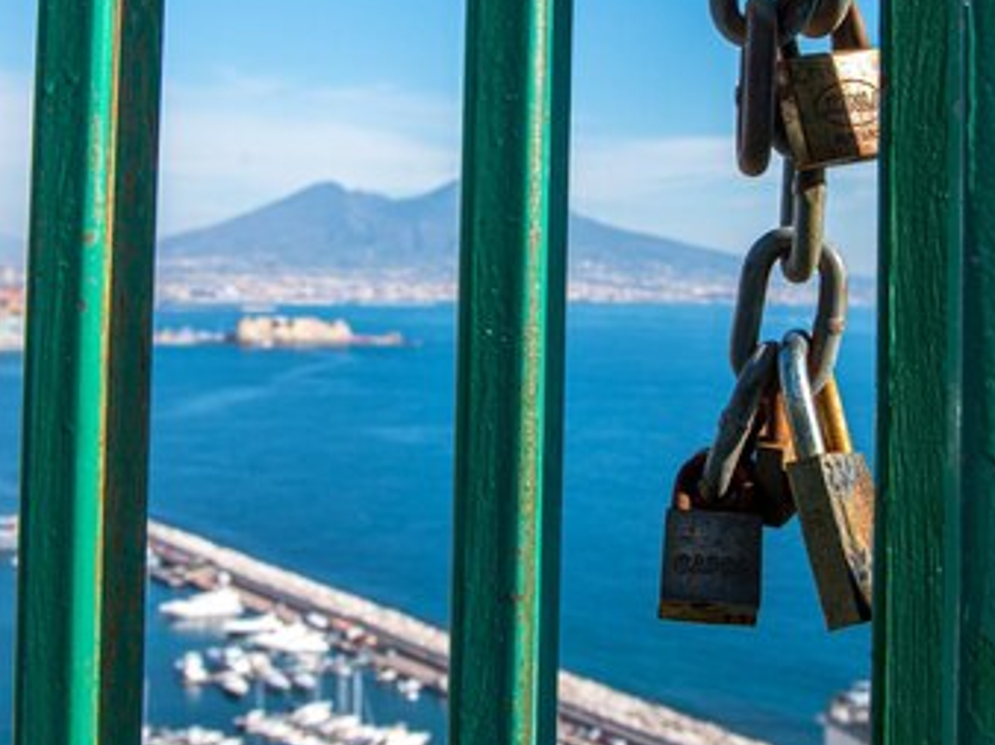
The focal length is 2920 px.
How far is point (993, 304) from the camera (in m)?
0.71
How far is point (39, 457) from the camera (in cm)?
71.5
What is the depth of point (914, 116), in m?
0.72
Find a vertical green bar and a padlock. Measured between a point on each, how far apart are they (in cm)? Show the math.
Vertical green bar: pixel (916, 266), depth: about 72.4 cm
Padlock: pixel (828, 493), depth: about 73.1 cm
Offset across the image: about 6.1 cm
Depth offset = 73.1 - 72.4 = 0.7 cm
Total distance = sqrt(offset across the image^2 + depth offset^2) = sqrt(6.1^2 + 0.7^2) = 6.1 cm
